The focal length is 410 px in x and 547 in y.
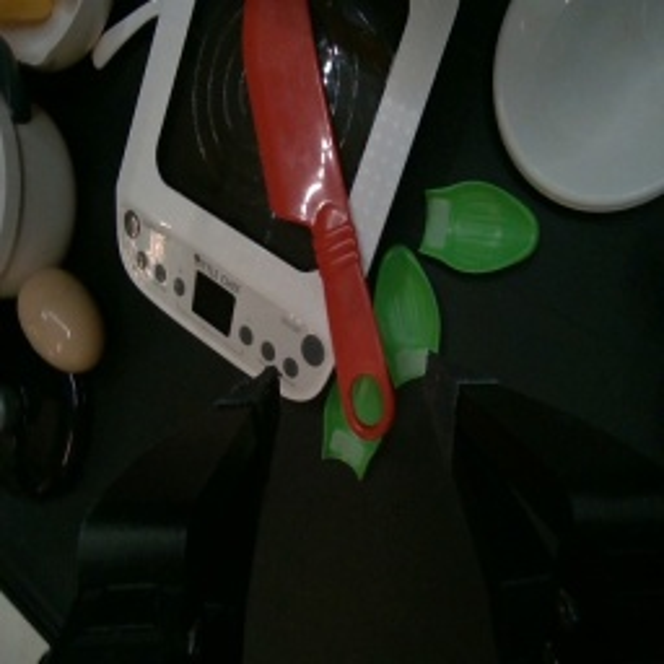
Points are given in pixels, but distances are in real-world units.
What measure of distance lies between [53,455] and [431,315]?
0.265 m

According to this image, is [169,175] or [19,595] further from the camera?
[19,595]

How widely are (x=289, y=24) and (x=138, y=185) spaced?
108 mm

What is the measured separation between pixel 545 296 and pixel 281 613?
0.213m

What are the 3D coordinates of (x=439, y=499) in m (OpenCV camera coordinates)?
(0.059, 0.072, 0.229)

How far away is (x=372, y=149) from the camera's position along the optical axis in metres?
0.195

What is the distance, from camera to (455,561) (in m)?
0.228

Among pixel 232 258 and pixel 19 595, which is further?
pixel 19 595

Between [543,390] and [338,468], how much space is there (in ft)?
0.381

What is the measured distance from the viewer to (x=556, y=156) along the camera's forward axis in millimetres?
193

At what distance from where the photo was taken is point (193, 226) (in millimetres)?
224

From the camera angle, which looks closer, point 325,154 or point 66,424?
point 325,154

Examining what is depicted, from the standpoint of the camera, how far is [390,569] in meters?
0.239

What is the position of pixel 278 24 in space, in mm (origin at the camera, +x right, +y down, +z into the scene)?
(-27, -111, 197)

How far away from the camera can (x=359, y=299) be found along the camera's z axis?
0.198 metres

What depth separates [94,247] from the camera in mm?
281

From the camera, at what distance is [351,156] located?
7.81 inches

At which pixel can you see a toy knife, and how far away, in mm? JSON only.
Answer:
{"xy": [304, 164], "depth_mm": 198}
